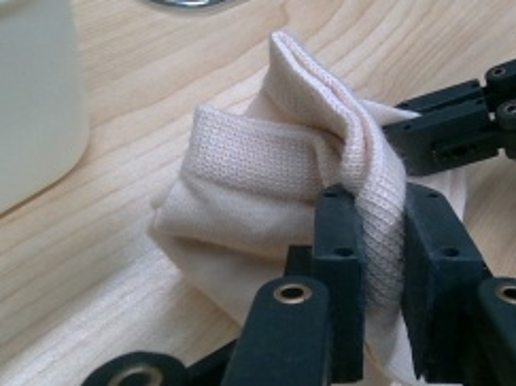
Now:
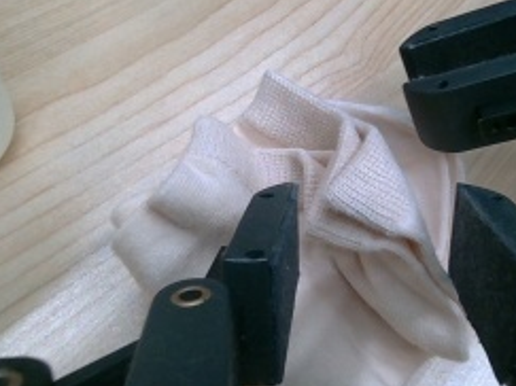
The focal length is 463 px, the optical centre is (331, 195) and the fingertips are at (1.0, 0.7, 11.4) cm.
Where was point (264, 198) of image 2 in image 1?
[329, 197]
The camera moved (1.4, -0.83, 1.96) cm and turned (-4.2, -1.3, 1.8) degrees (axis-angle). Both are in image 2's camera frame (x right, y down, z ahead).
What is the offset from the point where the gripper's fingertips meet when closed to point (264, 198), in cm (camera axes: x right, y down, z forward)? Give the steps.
Same point in image 1: (329, 197)
Lens distortion: small
Corrected for the turn = (329, 197) rotated by (4.2, 1.3, -1.8) degrees = (339, 163)
Parallax in x = 339 − 264 = 75 px
Pixels from centre = 339 − 331 = 8 px
Depth = (focal length × move right − pixels from centre × move ahead) ÷ parallax = (463 × 1.4 − 8 × 1.96) ÷ 75 = (648.2 − 15.68) ÷ 75 = 632.52 ÷ 75 = 8.4 cm
Right of the camera = (x − centre x) × depth ÷ focal length = (264 − 331) × 8.4 ÷ 463 = -1.2 cm
Down from the camera = (y − centre y) × depth ÷ focal length = (198 − 195) × 8.4 ÷ 463 = 0.1 cm
Offset = (right, down, depth) − fingertips = (-1.2, 0.1, 8.4) − (1.0, 0.7, 11.4) = (-2.2, -0.6, -3.0) cm
Would the fingertips close on that exact spot? maybe
